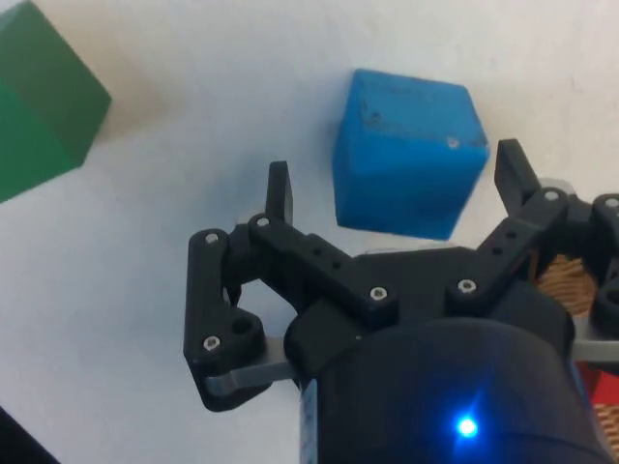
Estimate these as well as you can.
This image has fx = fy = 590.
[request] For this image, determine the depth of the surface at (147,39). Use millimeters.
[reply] 244 mm
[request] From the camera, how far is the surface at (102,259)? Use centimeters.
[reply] 33.1 cm
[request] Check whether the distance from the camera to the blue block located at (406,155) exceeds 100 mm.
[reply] yes
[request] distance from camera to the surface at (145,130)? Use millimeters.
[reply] 274 mm
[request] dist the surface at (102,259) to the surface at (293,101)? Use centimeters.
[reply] 14.8 cm
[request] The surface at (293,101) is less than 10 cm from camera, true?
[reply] no
